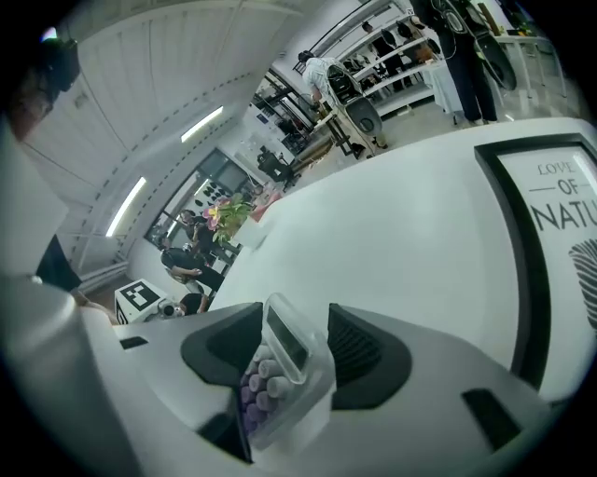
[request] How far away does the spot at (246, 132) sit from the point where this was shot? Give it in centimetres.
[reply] Close to 389.1cm.
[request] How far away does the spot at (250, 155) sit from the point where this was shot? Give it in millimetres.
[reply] Roughly 3851mm.
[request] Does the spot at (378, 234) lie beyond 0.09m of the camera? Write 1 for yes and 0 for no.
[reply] 1
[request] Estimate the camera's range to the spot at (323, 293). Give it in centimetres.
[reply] The camera is 14.8cm from the spot at (323, 293).
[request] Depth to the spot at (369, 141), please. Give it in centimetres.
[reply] 145.0cm, roughly.
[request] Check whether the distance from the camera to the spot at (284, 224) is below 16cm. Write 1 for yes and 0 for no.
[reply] 0
